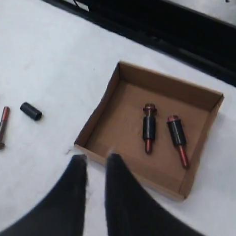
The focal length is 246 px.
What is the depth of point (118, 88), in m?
0.40
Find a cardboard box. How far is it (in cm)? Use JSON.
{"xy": [120, 122], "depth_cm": 37.5}
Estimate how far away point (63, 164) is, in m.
0.36
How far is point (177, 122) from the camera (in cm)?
34.8
